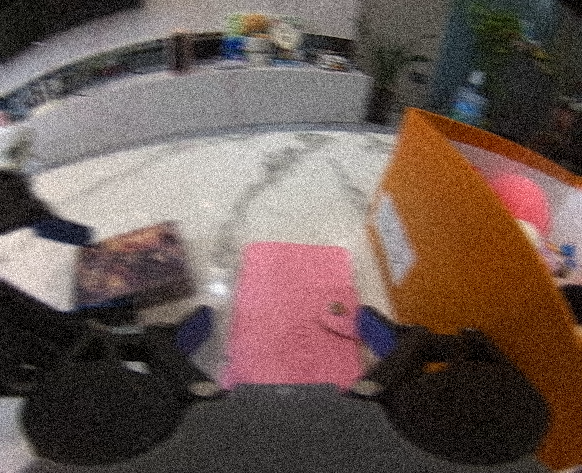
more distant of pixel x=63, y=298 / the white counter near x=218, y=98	the white counter near x=218, y=98
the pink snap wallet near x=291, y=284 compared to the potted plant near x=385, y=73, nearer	the pink snap wallet
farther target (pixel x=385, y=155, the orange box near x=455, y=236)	pixel x=385, y=155
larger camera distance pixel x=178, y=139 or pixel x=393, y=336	pixel x=178, y=139
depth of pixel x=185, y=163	0.29 m
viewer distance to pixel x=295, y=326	0.15 m
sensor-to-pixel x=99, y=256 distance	0.16 m
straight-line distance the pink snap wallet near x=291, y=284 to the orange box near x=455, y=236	0.10 m
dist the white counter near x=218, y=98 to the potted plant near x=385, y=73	1.00 m
